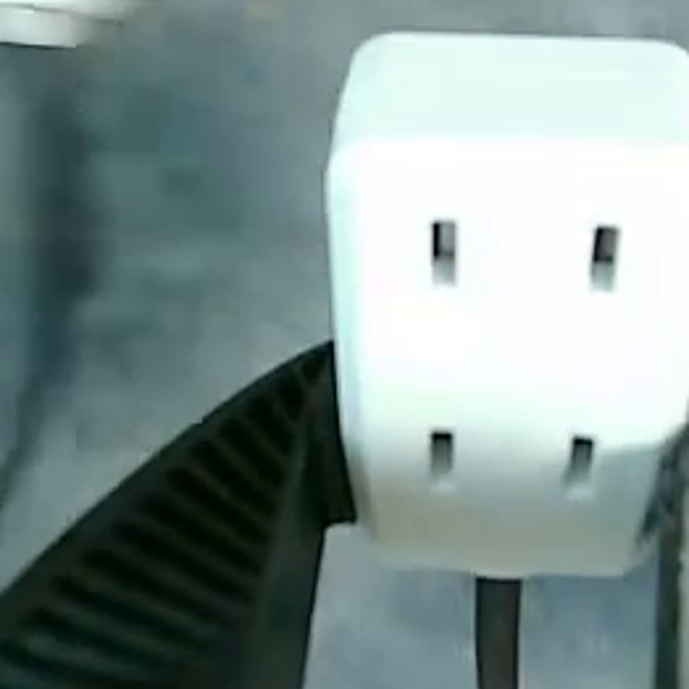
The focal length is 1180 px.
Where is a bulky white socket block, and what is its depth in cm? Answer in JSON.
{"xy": [527, 188], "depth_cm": 9.9}
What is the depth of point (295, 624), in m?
0.103
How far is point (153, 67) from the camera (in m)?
0.207
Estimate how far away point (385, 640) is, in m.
0.261
